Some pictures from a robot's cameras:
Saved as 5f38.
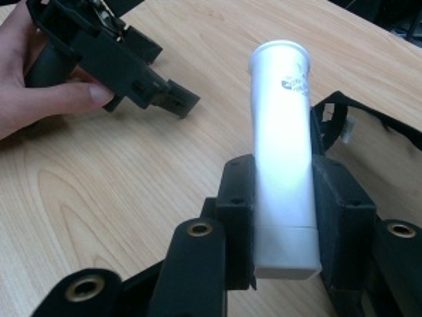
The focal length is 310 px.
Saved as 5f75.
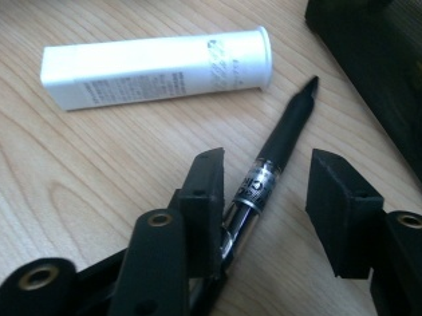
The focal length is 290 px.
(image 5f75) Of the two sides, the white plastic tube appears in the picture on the left.
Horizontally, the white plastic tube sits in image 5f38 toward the right.
